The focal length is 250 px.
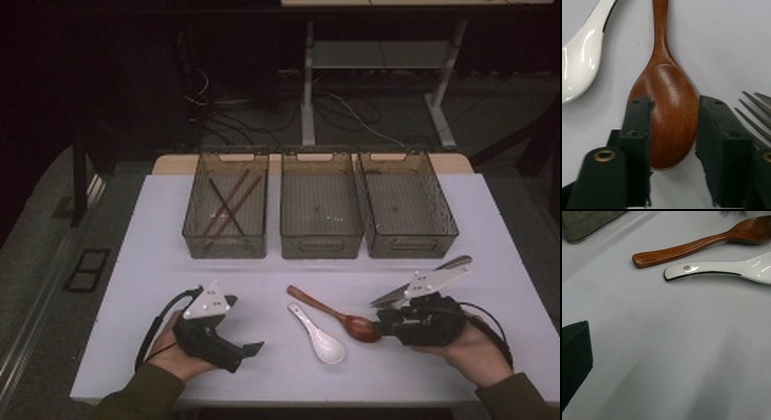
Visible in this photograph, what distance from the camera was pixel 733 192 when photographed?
75 millimetres

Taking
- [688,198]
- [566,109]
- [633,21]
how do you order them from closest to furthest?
[688,198] < [566,109] < [633,21]

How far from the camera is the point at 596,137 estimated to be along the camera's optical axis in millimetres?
154

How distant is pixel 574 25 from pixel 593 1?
0.088 feet

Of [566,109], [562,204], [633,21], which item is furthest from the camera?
[633,21]

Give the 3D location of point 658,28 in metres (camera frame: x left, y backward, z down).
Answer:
(0.006, -0.177, -0.054)

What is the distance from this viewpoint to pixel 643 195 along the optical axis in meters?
0.075

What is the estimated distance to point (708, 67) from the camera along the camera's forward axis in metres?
0.166

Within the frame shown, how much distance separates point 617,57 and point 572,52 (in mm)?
31

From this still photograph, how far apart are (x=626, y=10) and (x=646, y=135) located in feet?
0.488

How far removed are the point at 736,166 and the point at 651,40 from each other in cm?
12.8

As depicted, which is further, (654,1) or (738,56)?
(654,1)

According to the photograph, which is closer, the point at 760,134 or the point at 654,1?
the point at 760,134

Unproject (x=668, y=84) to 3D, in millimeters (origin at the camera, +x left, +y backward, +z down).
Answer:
(-1, -138, -11)

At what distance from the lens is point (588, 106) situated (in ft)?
0.535

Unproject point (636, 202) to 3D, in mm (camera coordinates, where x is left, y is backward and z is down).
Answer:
(9, -75, 29)

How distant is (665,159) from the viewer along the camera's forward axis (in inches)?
4.92

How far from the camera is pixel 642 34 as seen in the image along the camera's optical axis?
18.4 centimetres

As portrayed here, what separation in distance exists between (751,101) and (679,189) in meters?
0.065

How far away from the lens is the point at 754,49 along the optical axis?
16.8 cm

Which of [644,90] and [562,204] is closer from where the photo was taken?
[562,204]

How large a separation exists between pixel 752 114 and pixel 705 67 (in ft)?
0.139

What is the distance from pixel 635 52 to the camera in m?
0.178
